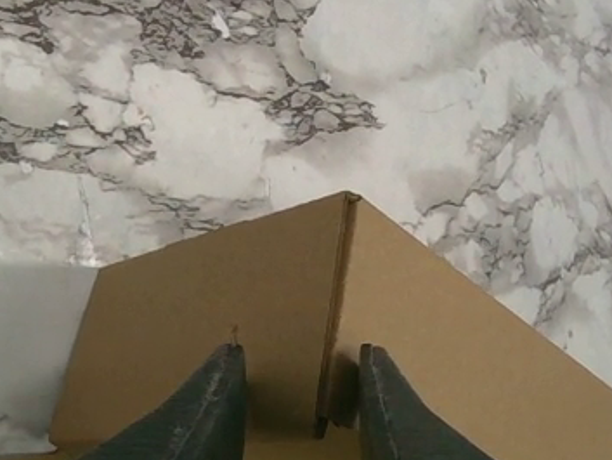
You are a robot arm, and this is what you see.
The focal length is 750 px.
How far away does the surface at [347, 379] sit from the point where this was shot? roughly 14 cm
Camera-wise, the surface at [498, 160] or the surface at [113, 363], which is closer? the surface at [113, 363]
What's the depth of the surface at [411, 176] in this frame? roughly 34 cm
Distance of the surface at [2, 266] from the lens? roughly 19 cm
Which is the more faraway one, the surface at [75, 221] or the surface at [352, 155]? the surface at [352, 155]
